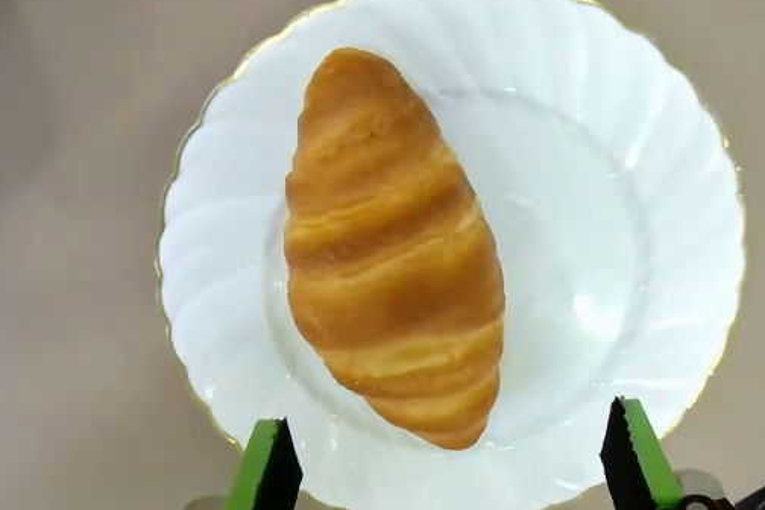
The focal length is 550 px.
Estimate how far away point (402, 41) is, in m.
0.16
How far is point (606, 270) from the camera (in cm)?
19.5
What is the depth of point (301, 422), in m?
0.21
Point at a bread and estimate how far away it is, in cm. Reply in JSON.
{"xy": [395, 269], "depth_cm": 15.0}
